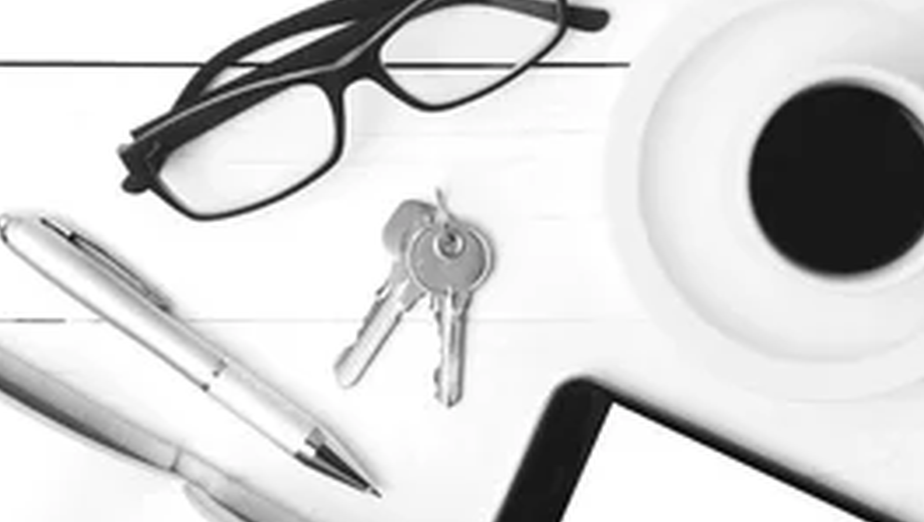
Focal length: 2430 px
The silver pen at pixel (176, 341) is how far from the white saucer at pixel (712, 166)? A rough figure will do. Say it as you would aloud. Seventeen centimetres
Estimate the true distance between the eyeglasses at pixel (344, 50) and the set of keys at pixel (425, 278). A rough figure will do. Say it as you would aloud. Seven centimetres
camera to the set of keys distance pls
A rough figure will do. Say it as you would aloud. Seventy-three centimetres
